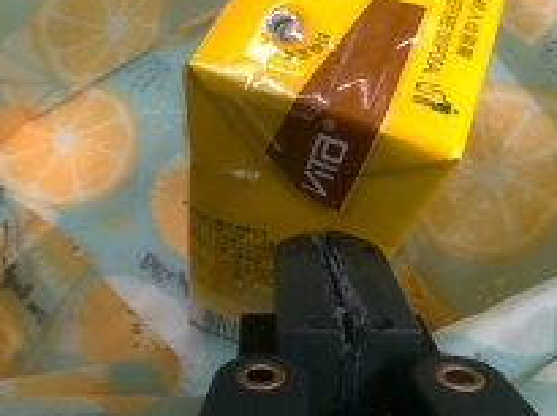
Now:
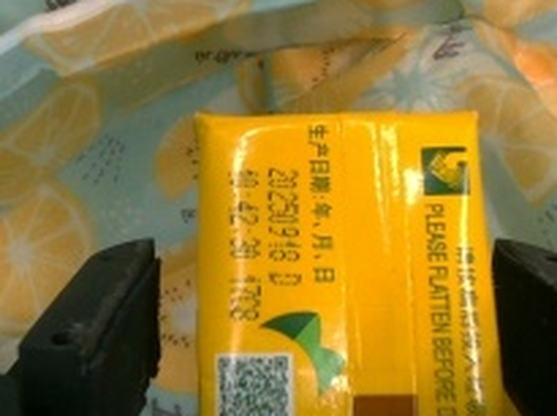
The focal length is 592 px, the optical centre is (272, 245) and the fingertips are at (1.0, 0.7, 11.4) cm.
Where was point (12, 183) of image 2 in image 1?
[83, 45]
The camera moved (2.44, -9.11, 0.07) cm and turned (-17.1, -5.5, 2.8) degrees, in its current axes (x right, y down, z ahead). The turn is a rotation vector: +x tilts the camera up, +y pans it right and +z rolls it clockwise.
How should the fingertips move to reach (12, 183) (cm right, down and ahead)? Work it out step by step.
Same point in image 1: (83, 45)
Lens distortion: small
Without the rotation = (83, 45) rotated by (17.1, 5.5, -2.8) degrees = (104, -161)
Shift in y = -161 - 183 = -344 px
Pixels from centre = -161 - 245 = -406 px
Depth = (focal length · move down - pixels from centre · move ahead) / shift = (592 · (-9.11) - (-406) · 0.07) / (-344) = (-5393.12 - (-28.42)) / (-344) = -5364.7 / (-344) = 15.6 cm
Right of the camera = (x - centre x) · depth / focal length = (12 - 272) · 15.6 / 592 = -6.9 cm
Down from the camera = (y - centre y) · depth / focal length = (183 - 245) · 15.6 / 592 = -1.6 cm
From the fingertips = (right, down, depth) - fingertips = (-6.9, -1.6, 15.6) - (1.0, 0.7, 11.4) = (-7.9, -2.3, 4.2) cm
Would closing now pinch that exact spot? no
